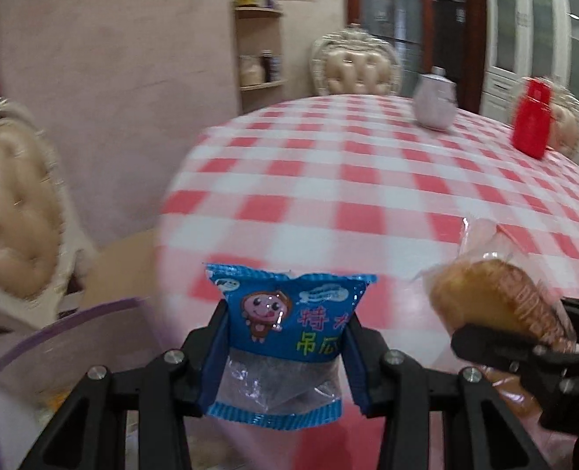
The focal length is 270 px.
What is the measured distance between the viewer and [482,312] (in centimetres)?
11.1

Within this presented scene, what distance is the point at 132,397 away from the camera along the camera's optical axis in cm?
6.0

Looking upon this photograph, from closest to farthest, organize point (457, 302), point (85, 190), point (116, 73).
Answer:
1. point (457, 302)
2. point (116, 73)
3. point (85, 190)

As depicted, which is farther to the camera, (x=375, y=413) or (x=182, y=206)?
(x=182, y=206)

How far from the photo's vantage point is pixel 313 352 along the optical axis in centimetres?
10.8

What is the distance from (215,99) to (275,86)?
401 millimetres

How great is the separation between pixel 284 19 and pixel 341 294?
4.886 ft

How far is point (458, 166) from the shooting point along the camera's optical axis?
41.6 centimetres

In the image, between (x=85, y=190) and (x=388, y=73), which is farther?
(x=388, y=73)

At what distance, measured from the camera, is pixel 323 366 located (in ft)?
0.361

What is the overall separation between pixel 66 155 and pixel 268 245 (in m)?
1.050

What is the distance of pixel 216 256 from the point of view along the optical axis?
24.8 centimetres

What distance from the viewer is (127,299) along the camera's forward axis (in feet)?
0.674

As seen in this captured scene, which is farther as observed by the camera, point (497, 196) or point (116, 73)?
point (116, 73)

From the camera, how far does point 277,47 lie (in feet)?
3.730

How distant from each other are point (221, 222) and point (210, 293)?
0.101m

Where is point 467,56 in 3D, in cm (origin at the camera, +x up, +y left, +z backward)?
(178.6, -177.9, -179.2)

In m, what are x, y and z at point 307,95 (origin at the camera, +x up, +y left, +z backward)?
(0.786, -0.104, -1.385)

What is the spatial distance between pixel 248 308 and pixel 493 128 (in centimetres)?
104.6

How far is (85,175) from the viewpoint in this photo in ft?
2.793

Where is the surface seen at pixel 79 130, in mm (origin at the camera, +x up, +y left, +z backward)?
(405, 799, -743)

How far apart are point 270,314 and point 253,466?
0.328 ft

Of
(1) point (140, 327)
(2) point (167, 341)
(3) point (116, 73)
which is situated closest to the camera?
(2) point (167, 341)
